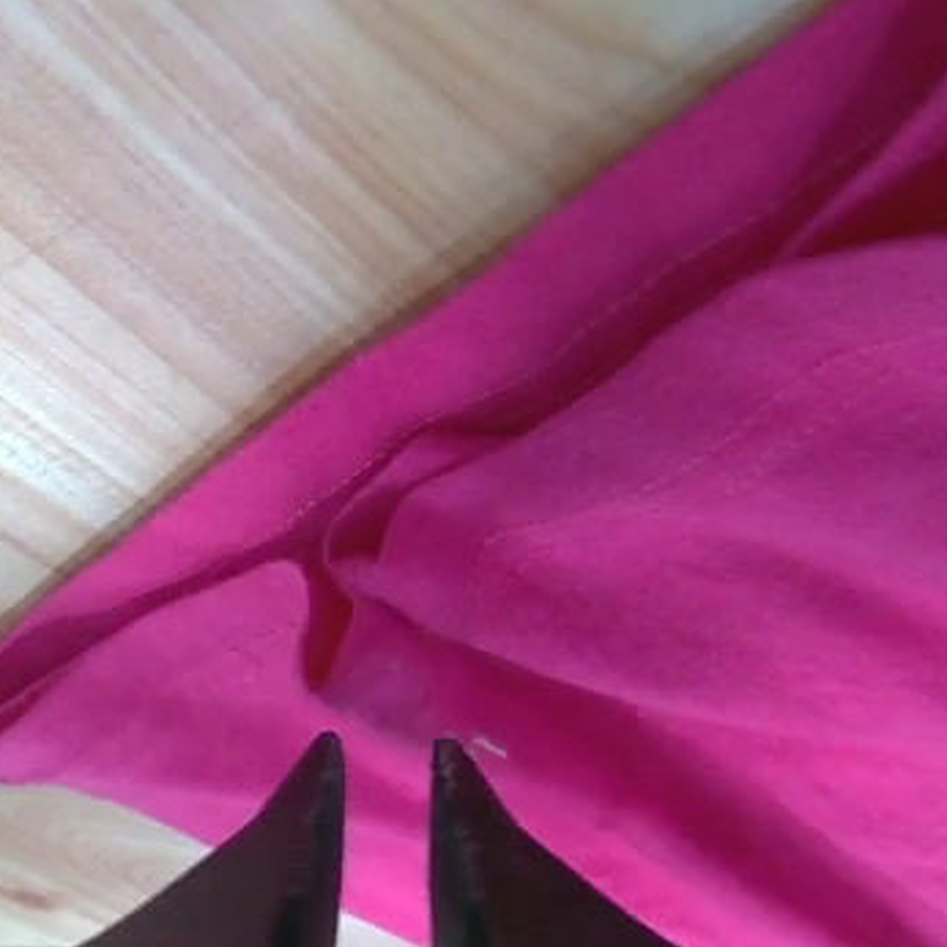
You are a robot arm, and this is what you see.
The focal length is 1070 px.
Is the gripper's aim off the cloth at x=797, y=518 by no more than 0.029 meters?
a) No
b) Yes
a) No

